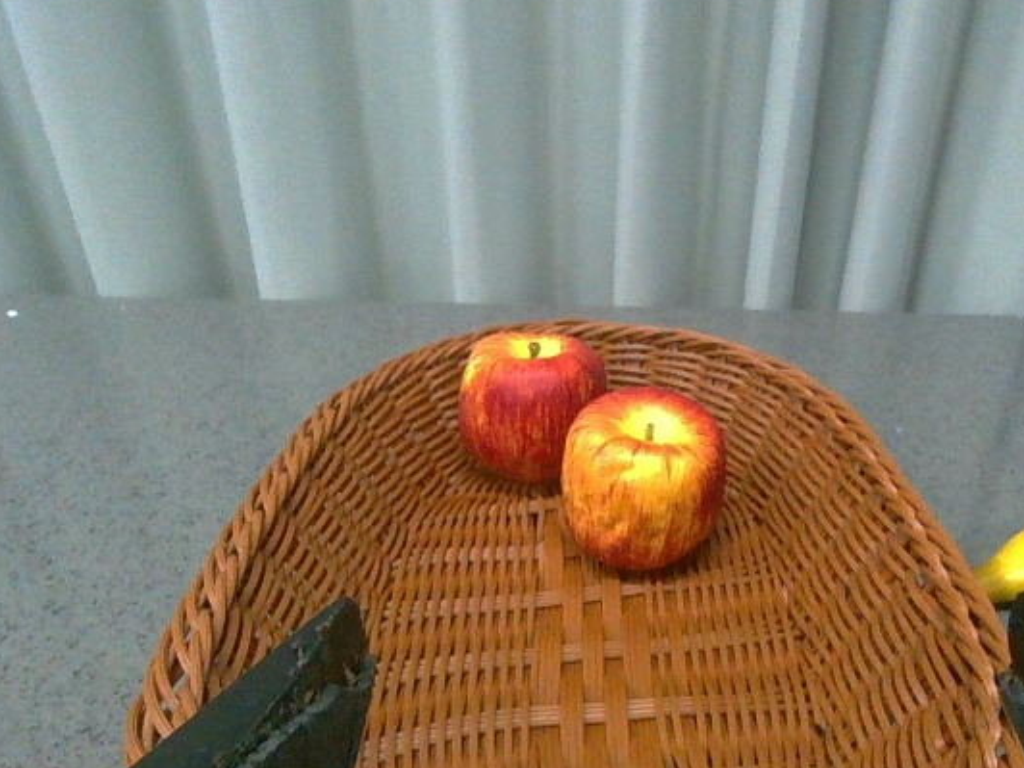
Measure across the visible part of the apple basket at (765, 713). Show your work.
Actual size ≈ 24.0 cm
Edges: (177, 609), (989, 606)
Size in the image = √((989 − 177)² + (609 − 606)²) = 812 px
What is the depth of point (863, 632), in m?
0.262
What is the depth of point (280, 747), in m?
0.076
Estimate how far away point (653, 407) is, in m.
0.317
